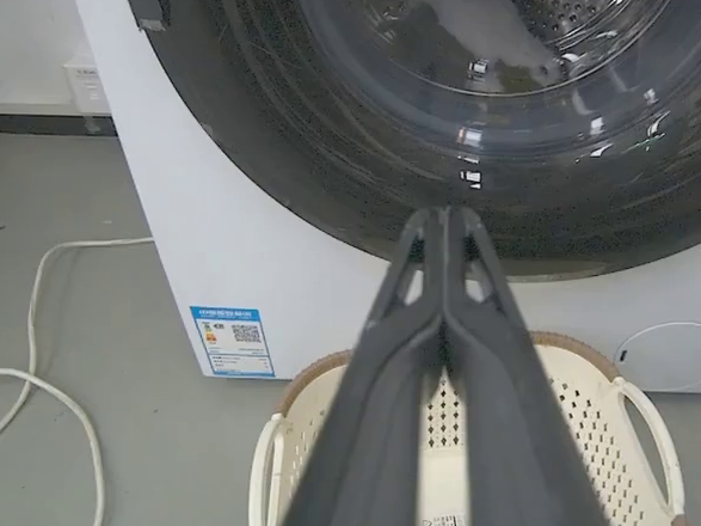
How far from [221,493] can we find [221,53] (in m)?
0.435

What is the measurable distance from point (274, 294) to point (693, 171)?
38.7 centimetres

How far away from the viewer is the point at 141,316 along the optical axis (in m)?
0.822

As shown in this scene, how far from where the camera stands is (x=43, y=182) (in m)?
1.090

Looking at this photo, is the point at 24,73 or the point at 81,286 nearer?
the point at 81,286

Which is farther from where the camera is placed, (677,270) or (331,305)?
(331,305)

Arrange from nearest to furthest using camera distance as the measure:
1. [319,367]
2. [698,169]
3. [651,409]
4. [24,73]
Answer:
[698,169], [651,409], [319,367], [24,73]

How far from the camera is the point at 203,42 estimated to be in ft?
1.277

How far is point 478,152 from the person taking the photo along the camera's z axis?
44.5cm

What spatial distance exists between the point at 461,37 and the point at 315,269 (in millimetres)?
247

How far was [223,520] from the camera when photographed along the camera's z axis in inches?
23.93

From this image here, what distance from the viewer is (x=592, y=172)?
1.328 feet

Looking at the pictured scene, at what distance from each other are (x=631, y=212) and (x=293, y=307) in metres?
0.332

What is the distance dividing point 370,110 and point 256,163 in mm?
94

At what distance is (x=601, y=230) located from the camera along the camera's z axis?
0.422 metres

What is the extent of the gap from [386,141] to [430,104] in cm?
5.2

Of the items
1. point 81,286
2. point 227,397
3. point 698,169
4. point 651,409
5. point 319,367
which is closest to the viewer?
point 698,169

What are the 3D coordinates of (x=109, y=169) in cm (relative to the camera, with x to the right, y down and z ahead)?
(-42.8, -17.0, 110.5)

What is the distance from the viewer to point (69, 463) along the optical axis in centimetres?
67.5

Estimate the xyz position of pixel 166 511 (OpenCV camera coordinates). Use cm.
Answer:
(-17.3, 23.7, 62.2)

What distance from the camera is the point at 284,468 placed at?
491 millimetres

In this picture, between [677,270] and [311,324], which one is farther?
[311,324]

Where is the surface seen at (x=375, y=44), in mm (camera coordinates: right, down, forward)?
(17, -164, 427)
